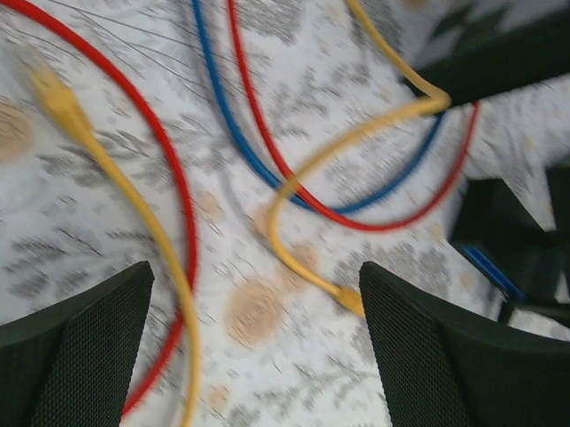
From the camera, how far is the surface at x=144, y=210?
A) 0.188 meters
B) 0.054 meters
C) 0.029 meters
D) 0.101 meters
A
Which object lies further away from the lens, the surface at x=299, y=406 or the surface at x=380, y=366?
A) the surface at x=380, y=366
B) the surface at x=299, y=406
B
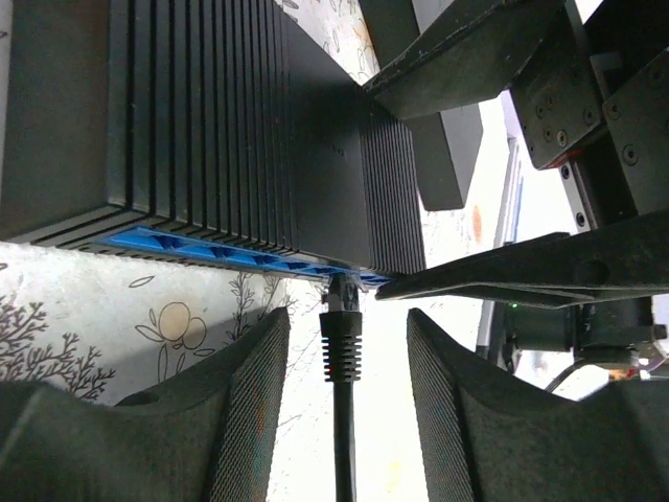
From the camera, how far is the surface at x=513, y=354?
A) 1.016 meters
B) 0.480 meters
B
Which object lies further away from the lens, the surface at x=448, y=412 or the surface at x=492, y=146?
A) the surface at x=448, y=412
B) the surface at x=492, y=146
B
